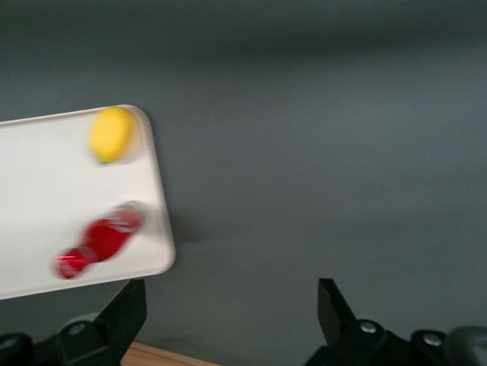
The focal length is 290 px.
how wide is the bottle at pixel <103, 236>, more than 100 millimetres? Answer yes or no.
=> no
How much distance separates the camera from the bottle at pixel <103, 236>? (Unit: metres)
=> 0.355
